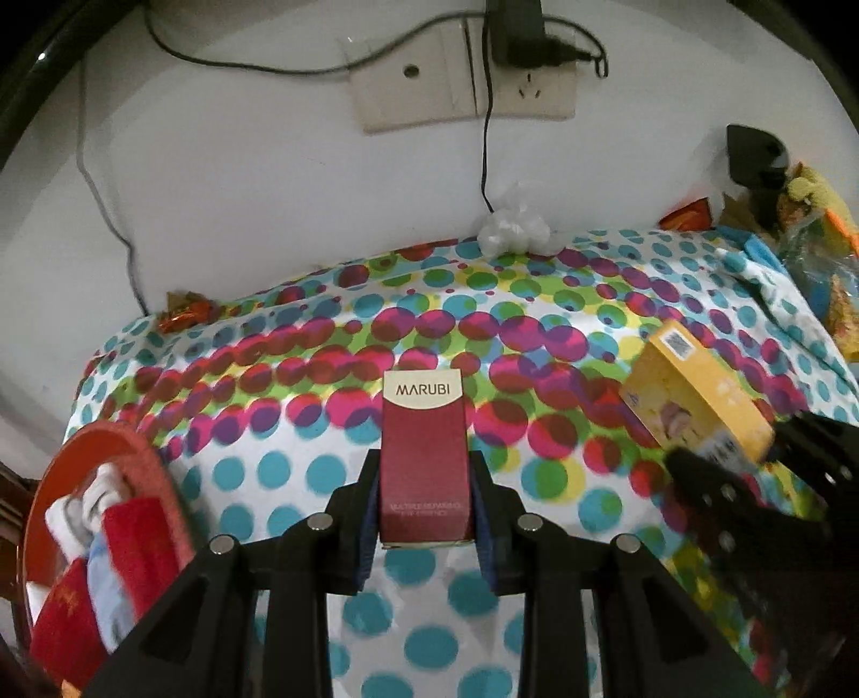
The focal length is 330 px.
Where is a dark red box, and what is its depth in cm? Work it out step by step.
Position in the image: (423, 462)
Edge pixels: (380, 459), (469, 456)
Apparent span = √((469 - 380)² + (459 - 456)²) = 89 px
Actual span ≈ 2.8 cm
Distance = focal length × actual span / apparent span = 330 × 2.8 / 89 = 10.4 cm
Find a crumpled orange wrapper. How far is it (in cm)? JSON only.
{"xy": [186, 318], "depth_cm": 26.9}
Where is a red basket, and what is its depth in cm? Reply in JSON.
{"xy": [161, 484], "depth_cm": 13.1}
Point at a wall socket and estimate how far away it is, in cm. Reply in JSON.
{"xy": [462, 92], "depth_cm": 17.1}
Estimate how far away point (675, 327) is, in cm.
13.4
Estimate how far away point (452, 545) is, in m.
0.096
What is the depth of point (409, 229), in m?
0.268
